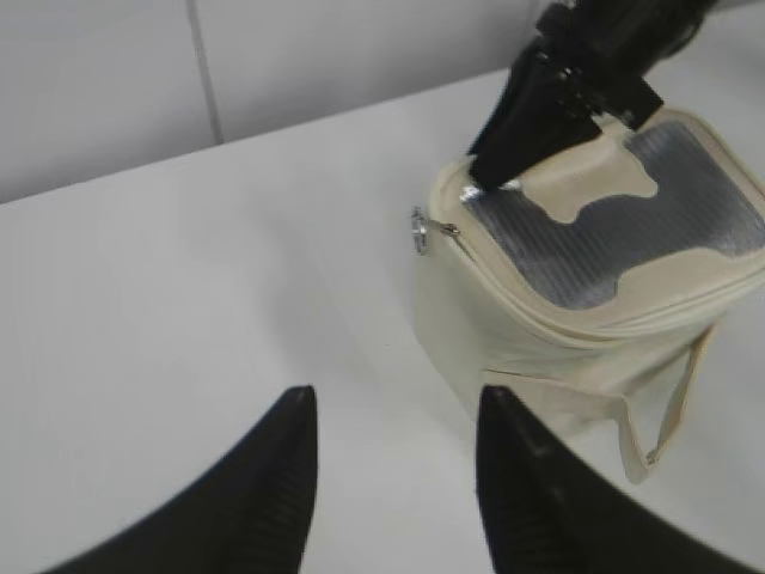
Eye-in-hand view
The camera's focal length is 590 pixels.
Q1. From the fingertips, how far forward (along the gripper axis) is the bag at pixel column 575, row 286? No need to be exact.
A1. 7 in

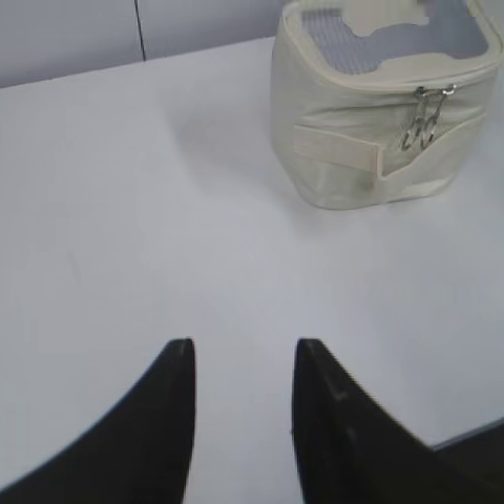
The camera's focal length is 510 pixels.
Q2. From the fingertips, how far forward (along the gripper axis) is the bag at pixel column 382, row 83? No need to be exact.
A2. 11 in

